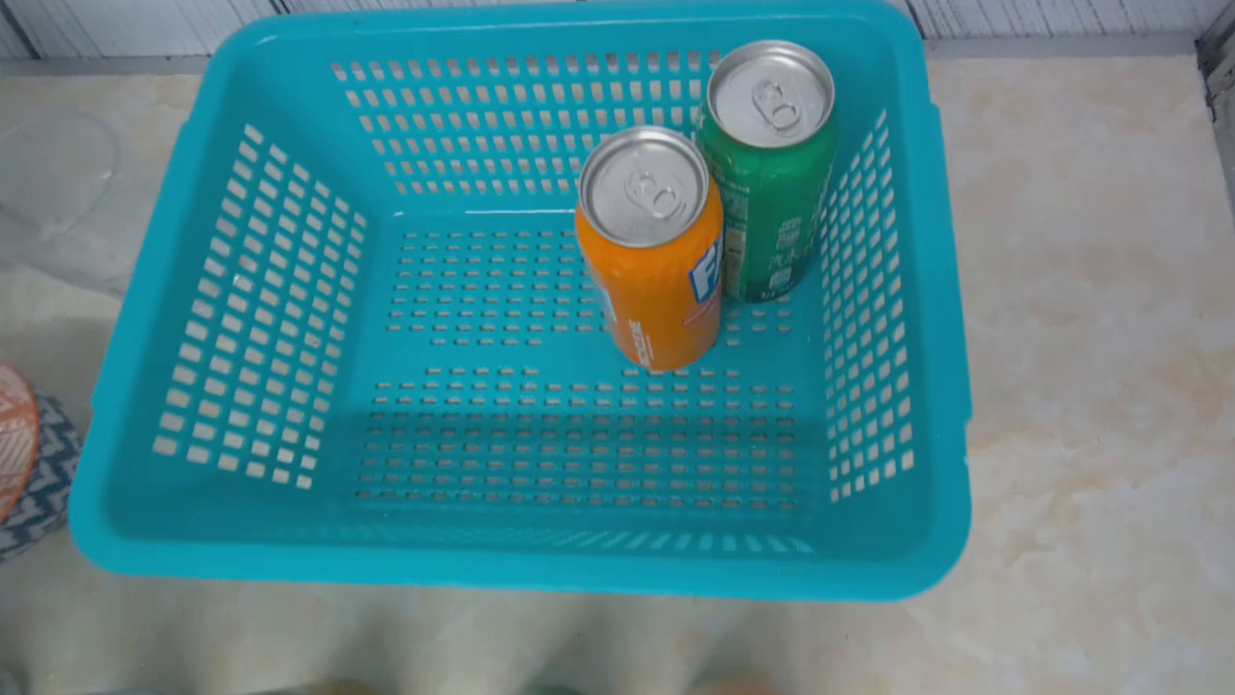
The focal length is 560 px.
[request] What's the distance to the orange can seen at (647, 198) from the camera position? (Unit: cm) Digits only.
[reply] 23.0
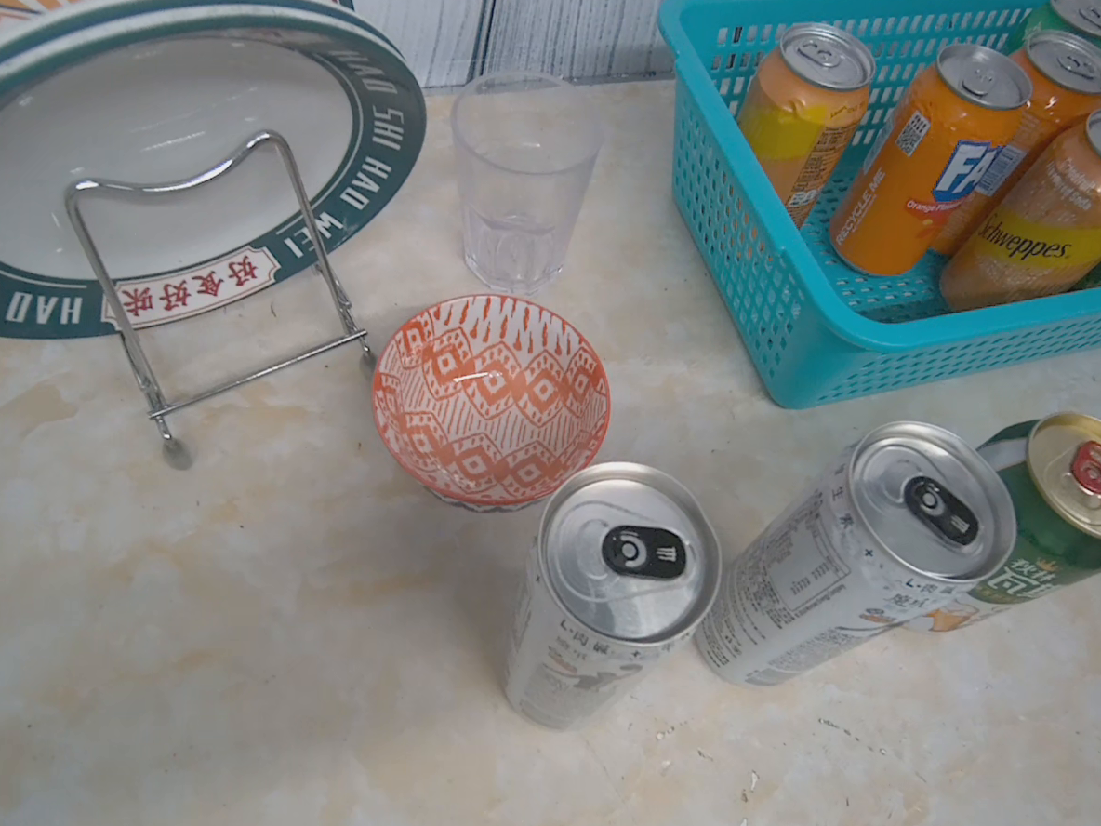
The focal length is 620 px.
[request] What's the distance to the white can seen at (901, 526) from the camera position? (Unit: cm) Digits only.
[reply] 19.3
